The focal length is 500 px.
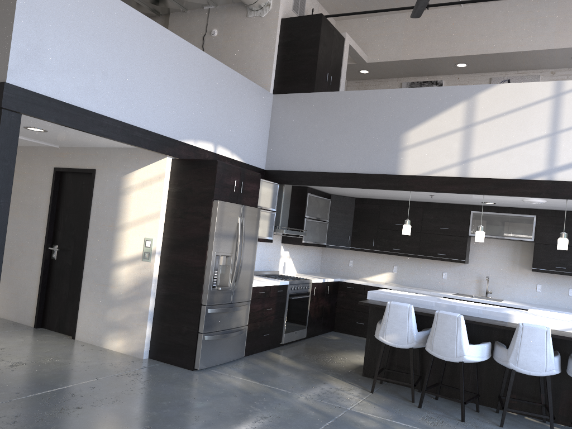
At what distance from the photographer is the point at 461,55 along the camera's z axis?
779 centimetres

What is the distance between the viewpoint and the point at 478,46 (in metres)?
7.68

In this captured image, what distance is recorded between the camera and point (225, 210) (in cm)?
521

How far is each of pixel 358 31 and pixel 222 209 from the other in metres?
5.12

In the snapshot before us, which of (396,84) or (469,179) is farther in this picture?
(396,84)

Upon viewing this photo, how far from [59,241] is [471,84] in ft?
22.8

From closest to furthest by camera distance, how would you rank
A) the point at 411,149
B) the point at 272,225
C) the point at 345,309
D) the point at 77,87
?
the point at 77,87 < the point at 411,149 < the point at 272,225 < the point at 345,309

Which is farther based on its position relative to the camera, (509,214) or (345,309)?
(345,309)

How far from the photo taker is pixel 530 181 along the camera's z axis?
5.45 metres

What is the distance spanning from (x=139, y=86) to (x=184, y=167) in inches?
36.8

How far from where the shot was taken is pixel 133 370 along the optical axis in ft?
16.0

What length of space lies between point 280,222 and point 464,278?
10.4ft

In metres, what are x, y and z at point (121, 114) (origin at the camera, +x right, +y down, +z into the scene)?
(-1.58, -1.03, 4.75)

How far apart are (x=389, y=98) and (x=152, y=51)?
2974 mm

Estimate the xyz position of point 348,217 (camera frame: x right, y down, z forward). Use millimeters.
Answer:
(1080, -79, 8509)

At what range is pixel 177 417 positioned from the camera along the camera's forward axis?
12.5 ft

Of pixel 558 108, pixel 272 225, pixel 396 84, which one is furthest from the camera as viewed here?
pixel 396 84

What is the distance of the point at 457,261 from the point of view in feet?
25.2

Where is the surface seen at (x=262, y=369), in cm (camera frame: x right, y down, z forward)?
(-26, 161, 542)

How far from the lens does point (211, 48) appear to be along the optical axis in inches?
304

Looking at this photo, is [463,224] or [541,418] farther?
[463,224]

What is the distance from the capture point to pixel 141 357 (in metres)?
5.32

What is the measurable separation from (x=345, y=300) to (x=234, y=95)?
378 cm
